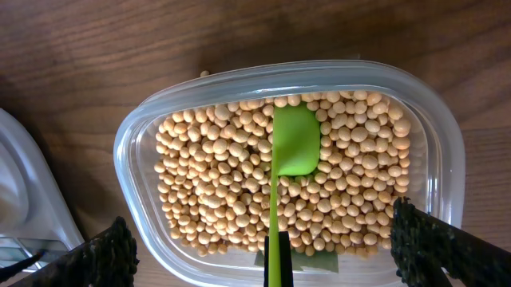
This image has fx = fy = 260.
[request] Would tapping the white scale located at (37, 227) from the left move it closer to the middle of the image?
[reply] yes
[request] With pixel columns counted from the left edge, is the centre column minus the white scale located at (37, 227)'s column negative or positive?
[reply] positive
